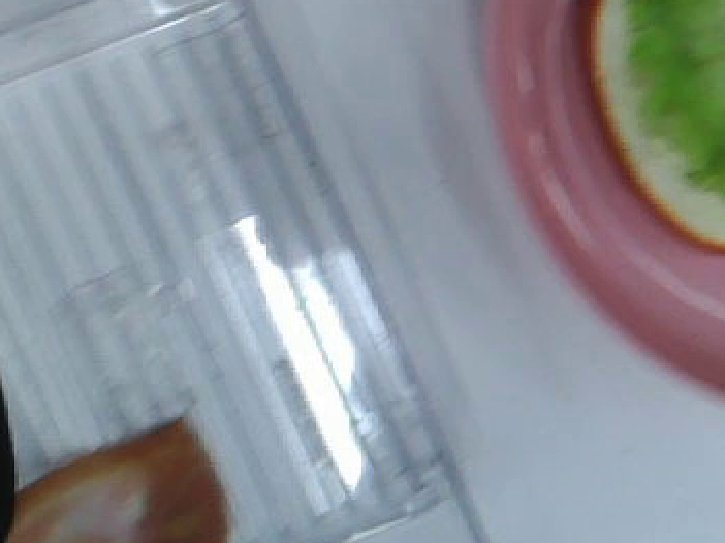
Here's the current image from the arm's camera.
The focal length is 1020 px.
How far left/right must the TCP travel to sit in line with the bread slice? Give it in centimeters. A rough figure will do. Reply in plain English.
The off-center distance of the bread slice from the gripper centerline is 8 centimeters right.
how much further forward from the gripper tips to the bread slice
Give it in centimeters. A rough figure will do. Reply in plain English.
Moving straight along its axis, the tool tip reaches the level of the bread slice after 17 centimeters.
